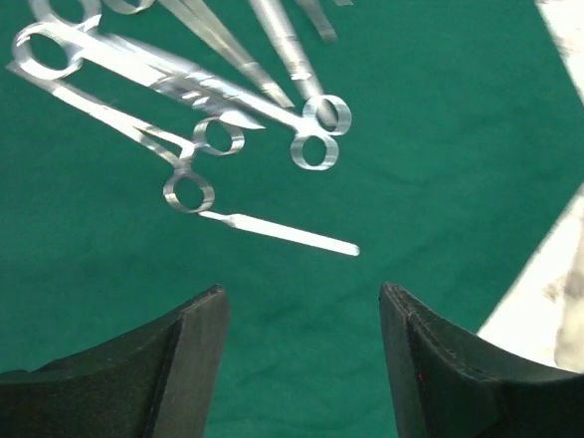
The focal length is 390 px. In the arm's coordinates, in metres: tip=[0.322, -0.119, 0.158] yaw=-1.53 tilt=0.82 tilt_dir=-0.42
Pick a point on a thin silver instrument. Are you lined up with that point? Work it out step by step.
Thin silver instrument: at (206, 30)
Spot straight below the gripper: (224, 242)
Gap right in the picture ~ -0.007 m
Gap up in the picture ~ 0.135 m
Picture right, in the arm's axes = (cos(yaw), sin(yaw)) = (cos(-1.53), sin(-1.53)) = (0.041, -0.999)
Picture up, in the arm's axes = (-sin(yaw), cos(yaw)) = (0.999, 0.041)
Move = gap right * picture right + gap up * picture up = -0.007 * (0.041, -0.999) + 0.135 * (0.999, 0.041) = (0.135, 0.013) m
Goal = tip + move = (0.322, -0.119) + (0.135, 0.013) = (0.457, -0.106) m
Distance to move = sqrt(0.135**2 + 0.013**2) = 0.136 m
Lined up (within 0.02 m)? 0.136 >= 0.02, so no
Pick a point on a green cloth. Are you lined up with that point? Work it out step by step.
Green cloth: at (472, 141)
Spot straight below the gripper: (224, 242)
Gap right in the picture ~ 0.226 m
Gap up in the picture ~ 0.077 m
Picture right, in the arm's axes = (cos(yaw), sin(yaw)) = (cos(-1.53), sin(-1.53)) = (0.041, -0.999)
Picture up, in the arm's axes = (-sin(yaw), cos(yaw)) = (0.999, 0.041)
Move = gap right * picture right + gap up * picture up = 0.226 * (0.041, -0.999) + 0.077 * (0.999, 0.041) = (0.086, -0.223) m
Goal = tip + move = (0.322, -0.119) + (0.086, -0.223) = (0.408, -0.342) m
Distance to move = sqrt(0.086**2 + (-0.223)**2) = 0.239 m
Lined up (within 0.02 m)? 0.239 >= 0.02, so no
